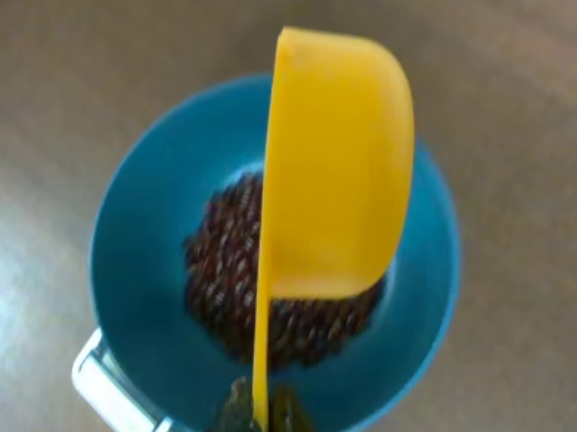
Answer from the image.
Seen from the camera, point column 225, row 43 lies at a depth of 14.1 in.
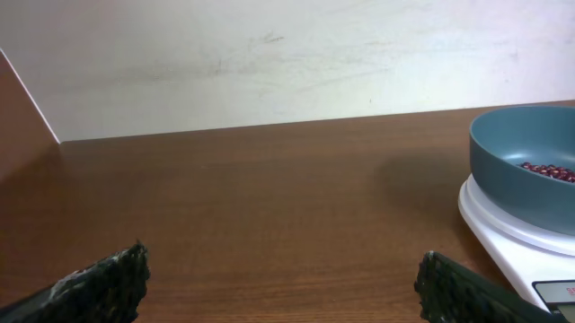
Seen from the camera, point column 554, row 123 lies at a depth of 12.8 in.
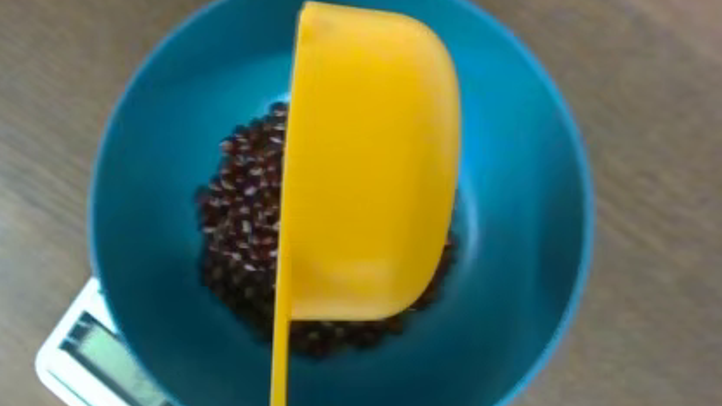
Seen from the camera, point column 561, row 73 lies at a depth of 12.2 in.
